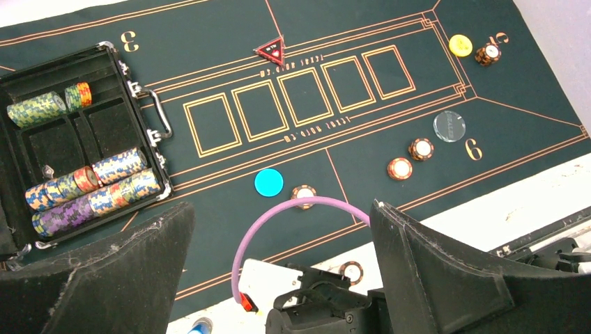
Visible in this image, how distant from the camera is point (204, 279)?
495mm

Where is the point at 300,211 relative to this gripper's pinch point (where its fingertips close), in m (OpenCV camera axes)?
(0.010, 0.055, 0.386)

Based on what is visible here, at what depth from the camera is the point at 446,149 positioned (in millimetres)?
592

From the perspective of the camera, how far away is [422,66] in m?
0.63

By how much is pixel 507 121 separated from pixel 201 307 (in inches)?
27.11

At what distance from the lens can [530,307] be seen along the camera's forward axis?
0.05 m

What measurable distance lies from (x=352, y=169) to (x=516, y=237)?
0.34m

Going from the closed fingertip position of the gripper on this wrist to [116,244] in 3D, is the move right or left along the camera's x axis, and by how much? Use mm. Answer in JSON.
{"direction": "left", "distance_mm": 47}

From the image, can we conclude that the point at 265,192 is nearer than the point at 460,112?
Yes

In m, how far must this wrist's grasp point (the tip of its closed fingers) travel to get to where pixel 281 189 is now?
0.39

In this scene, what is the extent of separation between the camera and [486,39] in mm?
661

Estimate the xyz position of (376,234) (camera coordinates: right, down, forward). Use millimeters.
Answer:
(37, 30, 141)

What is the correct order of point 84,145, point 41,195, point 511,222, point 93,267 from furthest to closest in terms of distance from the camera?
point 511,222 → point 84,145 → point 41,195 → point 93,267

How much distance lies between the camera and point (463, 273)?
71 mm

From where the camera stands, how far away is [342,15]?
63.3 centimetres

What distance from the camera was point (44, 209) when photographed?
0.46 meters

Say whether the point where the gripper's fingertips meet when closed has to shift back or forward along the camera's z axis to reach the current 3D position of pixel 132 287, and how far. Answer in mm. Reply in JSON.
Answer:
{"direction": "back", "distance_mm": 59}

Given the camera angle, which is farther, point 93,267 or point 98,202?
point 98,202

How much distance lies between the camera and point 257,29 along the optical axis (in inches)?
23.80

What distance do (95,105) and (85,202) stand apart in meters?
0.17

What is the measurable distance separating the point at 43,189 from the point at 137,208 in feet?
0.46

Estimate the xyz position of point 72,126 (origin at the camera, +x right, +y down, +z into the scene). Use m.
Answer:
(-0.382, -0.074, 0.504)

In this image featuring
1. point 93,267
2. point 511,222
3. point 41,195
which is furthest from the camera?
point 511,222

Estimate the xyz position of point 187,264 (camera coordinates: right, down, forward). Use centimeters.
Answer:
(-18.4, 15.6, 49.7)

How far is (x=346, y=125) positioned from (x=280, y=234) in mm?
240

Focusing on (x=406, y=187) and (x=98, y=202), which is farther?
(x=406, y=187)

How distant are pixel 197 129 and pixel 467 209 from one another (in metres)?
0.53
